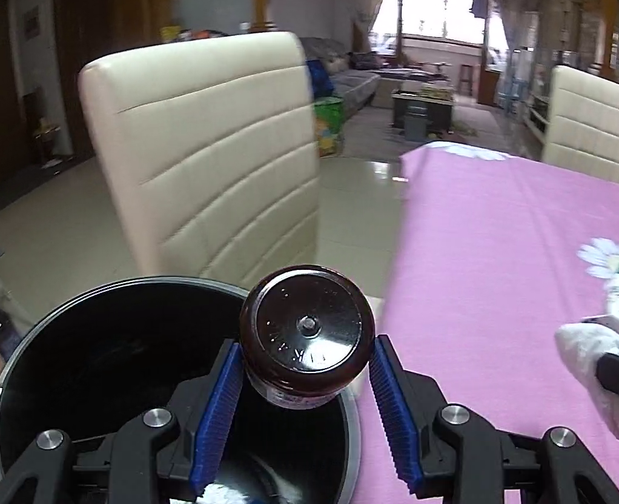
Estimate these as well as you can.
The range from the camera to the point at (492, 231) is 37.8 centimetres.
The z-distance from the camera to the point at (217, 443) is 7.9 centimetres.
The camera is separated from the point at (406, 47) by 499.9 centimetres.
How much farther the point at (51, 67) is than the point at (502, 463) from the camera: 242.5 centimetres.
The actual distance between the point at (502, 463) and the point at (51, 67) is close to 381.2 centimetres.
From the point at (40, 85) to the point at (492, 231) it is 390.6 centimetres.
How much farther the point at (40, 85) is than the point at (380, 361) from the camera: 252.2 centimetres.
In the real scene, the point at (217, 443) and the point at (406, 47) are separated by 605.7 centimetres, point to point.
